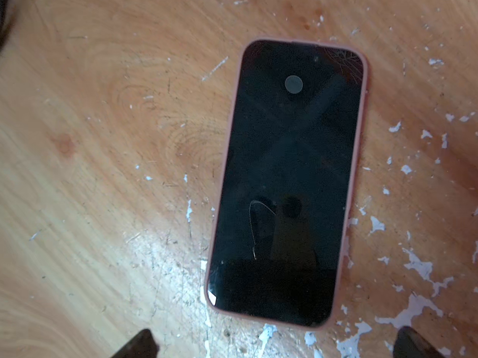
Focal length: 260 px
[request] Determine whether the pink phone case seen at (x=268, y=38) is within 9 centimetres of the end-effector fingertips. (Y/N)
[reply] N
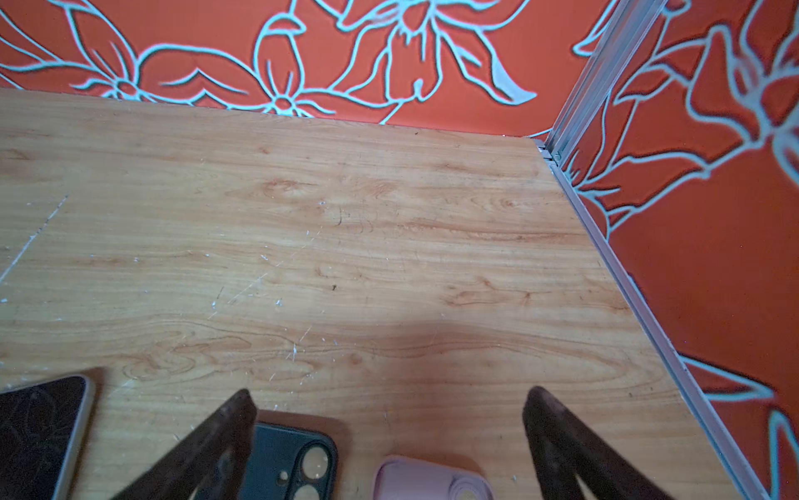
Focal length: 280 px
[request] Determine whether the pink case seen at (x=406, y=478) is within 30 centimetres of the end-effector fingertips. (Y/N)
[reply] Y
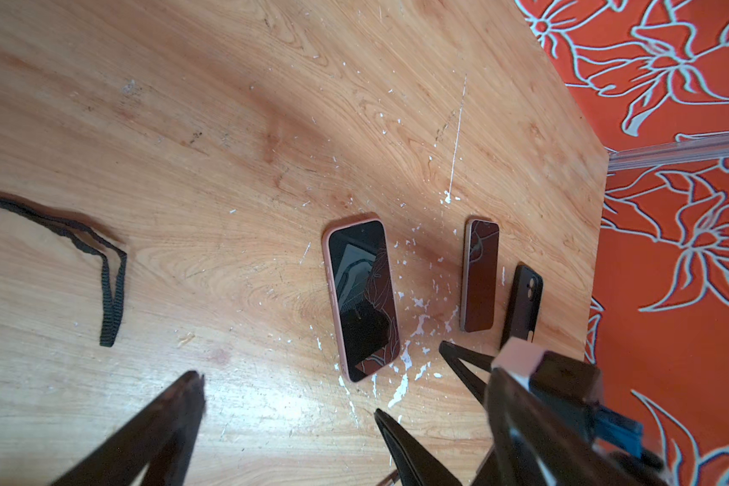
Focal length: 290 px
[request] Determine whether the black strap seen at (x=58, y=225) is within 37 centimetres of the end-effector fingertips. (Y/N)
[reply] Y
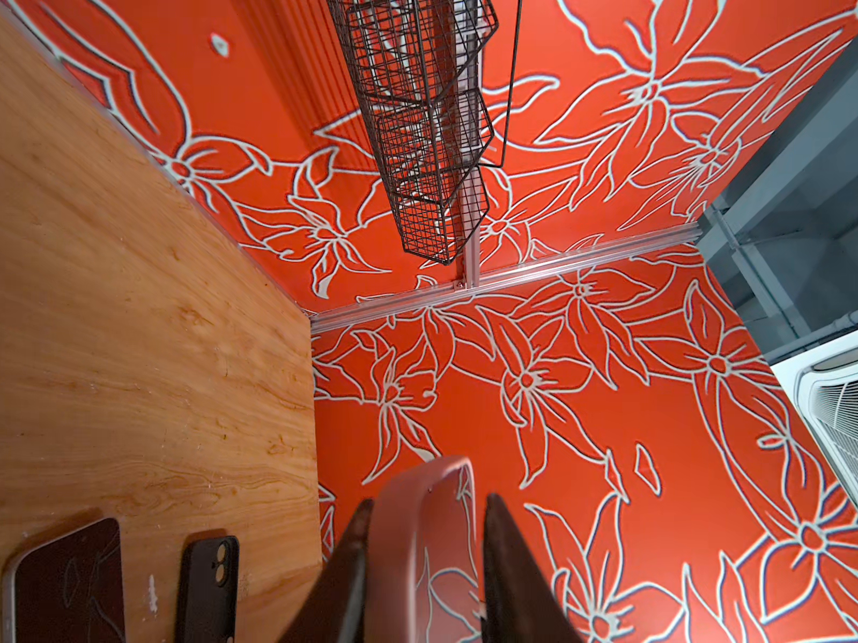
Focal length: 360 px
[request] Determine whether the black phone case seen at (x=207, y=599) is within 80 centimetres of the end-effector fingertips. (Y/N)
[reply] Y
